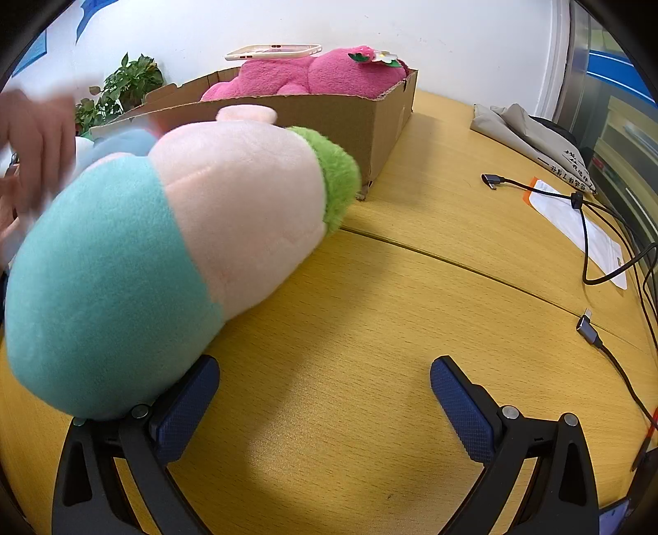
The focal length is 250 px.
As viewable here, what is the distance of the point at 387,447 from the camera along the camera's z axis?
0.091 metres

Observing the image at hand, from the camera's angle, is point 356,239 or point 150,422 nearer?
point 150,422

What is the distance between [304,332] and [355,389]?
38mm

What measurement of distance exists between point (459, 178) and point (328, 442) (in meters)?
0.259

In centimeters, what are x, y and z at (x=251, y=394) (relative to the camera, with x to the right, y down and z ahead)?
(-3.5, 5.1, 10.6)

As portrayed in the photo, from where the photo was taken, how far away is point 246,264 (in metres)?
0.078

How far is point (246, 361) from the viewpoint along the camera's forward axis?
11.6cm

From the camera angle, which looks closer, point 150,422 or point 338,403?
point 150,422

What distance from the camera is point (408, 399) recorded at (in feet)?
0.341

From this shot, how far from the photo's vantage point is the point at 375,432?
0.095m

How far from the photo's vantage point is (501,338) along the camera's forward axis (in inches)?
4.70

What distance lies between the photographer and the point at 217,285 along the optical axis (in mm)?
73

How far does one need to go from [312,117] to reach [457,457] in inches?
8.70

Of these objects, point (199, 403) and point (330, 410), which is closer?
point (199, 403)

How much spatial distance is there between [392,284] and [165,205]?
121 millimetres

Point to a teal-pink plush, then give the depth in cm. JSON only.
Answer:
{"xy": [173, 247], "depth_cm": 5.8}

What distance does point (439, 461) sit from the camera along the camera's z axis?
0.278 feet

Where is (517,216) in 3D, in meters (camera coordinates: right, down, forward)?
(0.188, -0.067, 0.190)
